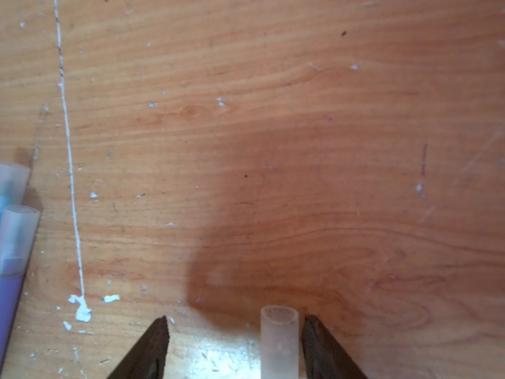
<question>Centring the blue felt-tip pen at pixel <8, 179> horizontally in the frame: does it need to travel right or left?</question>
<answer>Right</answer>
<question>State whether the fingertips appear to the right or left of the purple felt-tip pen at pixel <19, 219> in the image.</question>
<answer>Right</answer>
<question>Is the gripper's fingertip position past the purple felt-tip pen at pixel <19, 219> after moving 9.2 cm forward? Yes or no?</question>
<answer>Yes</answer>
